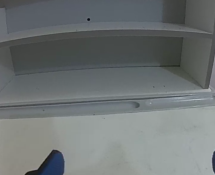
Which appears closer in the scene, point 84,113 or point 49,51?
point 84,113

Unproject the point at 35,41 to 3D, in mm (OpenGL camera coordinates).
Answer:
(-134, 85, -311)

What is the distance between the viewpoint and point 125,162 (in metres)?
0.20

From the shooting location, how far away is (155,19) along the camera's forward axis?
1.420 feet

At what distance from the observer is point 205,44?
33.6 cm

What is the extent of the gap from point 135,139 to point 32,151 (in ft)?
0.47

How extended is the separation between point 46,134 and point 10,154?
0.07 m

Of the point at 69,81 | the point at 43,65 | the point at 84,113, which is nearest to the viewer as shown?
the point at 84,113

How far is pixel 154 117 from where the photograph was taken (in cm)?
28.1

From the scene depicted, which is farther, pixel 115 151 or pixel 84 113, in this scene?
pixel 84 113

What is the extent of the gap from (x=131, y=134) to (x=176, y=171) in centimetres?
8.4

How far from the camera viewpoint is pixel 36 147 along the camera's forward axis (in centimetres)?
23.3

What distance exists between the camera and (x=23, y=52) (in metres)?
0.47

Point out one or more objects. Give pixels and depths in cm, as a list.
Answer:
- white study desk (108,144): 23.4 cm
- hutch (78,30): 31.0 cm

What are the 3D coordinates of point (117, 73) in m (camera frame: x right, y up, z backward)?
(0.026, 0.034, -0.454)

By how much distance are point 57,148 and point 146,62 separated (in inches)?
13.51

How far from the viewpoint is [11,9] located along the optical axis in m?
0.41

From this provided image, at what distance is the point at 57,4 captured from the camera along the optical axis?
0.42 metres
